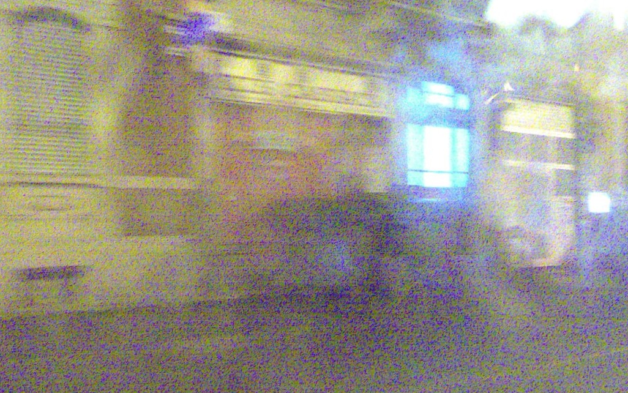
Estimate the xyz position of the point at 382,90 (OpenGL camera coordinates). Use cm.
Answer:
(114, 174, -1066)

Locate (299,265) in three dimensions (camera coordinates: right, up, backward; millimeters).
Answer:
(-216, -923, -8375)

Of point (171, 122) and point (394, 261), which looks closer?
point (171, 122)

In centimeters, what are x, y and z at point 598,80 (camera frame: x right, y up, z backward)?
(644, 256, -1511)

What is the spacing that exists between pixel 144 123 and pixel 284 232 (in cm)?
242

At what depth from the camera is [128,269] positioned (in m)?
7.59

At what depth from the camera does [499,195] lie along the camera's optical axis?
41.5 ft

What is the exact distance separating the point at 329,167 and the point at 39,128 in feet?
15.3

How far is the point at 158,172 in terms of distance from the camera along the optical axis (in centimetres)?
799

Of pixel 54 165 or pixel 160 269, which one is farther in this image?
pixel 160 269

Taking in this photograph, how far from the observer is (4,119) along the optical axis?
22.4 ft

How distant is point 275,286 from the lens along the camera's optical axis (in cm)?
899

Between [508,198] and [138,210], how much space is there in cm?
828

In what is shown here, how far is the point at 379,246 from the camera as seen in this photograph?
9575mm

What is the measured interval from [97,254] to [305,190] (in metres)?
3.65

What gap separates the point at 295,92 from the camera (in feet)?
31.0

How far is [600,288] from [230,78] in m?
6.90

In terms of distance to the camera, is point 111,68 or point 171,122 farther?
point 171,122

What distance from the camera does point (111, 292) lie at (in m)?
7.46

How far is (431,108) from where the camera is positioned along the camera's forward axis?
11701 mm

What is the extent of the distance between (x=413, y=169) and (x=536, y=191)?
12.9 ft

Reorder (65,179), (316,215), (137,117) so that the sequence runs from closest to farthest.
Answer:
(65,179) → (137,117) → (316,215)

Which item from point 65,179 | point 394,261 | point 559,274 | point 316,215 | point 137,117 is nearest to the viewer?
point 65,179
